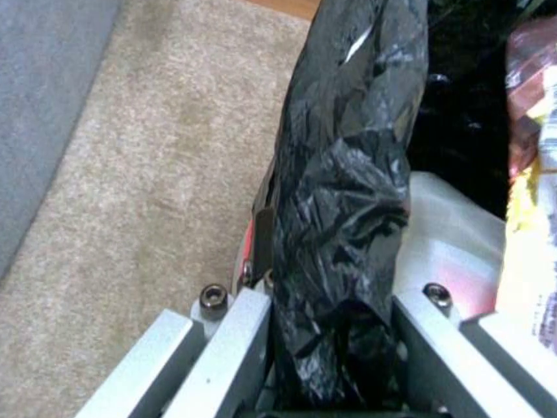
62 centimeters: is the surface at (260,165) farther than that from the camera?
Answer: no
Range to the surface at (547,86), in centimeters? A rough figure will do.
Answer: 15
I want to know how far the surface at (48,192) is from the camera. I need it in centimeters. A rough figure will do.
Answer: 37
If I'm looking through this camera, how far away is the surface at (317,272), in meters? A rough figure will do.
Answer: 0.08
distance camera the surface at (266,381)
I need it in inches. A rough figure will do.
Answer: 3
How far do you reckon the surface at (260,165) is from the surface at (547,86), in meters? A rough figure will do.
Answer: 0.34
